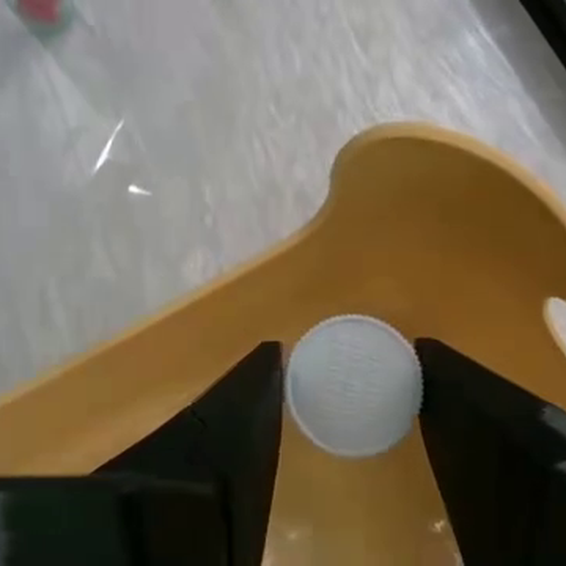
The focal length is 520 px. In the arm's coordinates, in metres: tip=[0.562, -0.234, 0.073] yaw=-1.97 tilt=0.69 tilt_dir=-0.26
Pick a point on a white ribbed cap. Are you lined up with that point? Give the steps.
White ribbed cap: pixel (352, 381)
Where the gripper would land if lowered vertically: (358, 369)
Error right in the picture ~ -0.001 m
Error up in the picture ~ -0.004 m
Picture right, in the arm's axes = (cos(yaw), sin(yaw)) = (cos(-1.97), sin(-1.97)) = (-0.389, -0.921)
Picture up, in the arm's axes = (-sin(yaw), cos(yaw)) = (0.921, -0.389)
Move = error right * picture right + error up * picture up = -0.001 * (-0.389, -0.921) + (-0.004) * (0.921, -0.389) = (-0.003, 0.002) m
Goal = tip + move = (0.562, -0.234) + (-0.003, 0.002) = (0.559, -0.232) m
Distance to move = sqrt((-0.003)**2 + 0.002**2) = 0.004 m
Lined up (within 0.02 m)? 0.004 < 0.02, so yes
